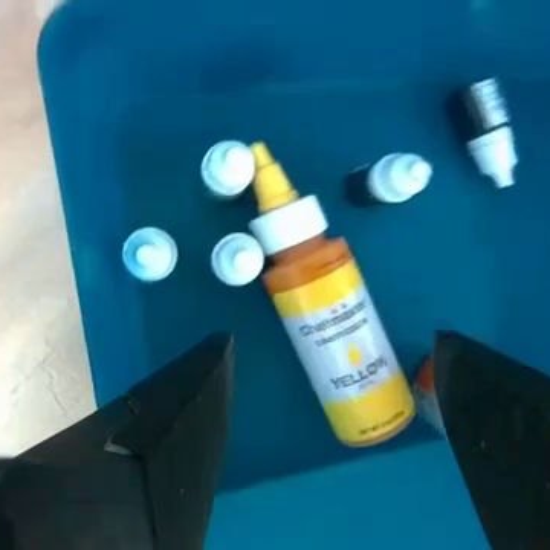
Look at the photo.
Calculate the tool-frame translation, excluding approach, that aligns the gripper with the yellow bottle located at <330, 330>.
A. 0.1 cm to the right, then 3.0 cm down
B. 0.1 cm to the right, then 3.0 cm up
A
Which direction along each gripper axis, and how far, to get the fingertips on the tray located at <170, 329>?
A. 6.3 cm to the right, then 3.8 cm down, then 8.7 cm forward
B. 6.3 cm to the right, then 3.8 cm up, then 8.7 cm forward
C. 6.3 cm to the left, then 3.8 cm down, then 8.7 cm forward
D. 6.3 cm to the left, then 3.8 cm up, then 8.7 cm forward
C
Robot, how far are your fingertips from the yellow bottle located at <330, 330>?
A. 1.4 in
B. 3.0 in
B
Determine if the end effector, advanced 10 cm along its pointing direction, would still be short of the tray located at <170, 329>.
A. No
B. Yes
A
